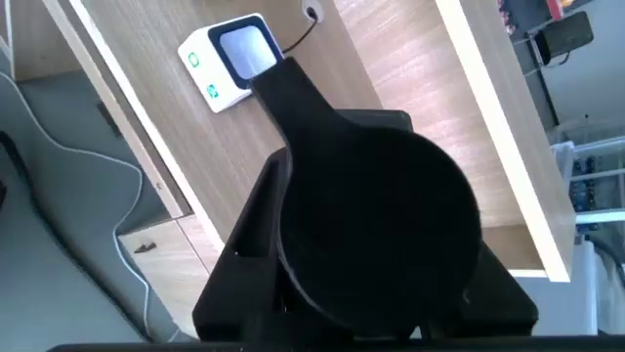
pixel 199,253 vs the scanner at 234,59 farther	Pixel 199,253.
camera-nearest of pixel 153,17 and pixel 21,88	Pixel 153,17.
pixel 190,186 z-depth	398 mm.
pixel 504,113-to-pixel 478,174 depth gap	195 mm.
